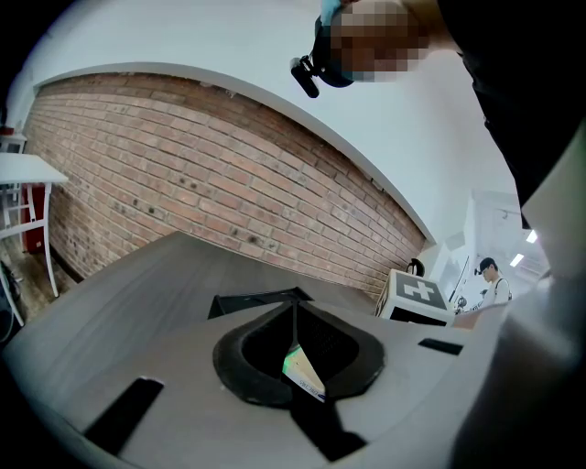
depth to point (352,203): 29.3 inches
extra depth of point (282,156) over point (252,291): 7.3 inches
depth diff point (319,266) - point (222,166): 9.7 inches
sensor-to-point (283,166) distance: 23.3 inches
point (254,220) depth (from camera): 23.9 inches
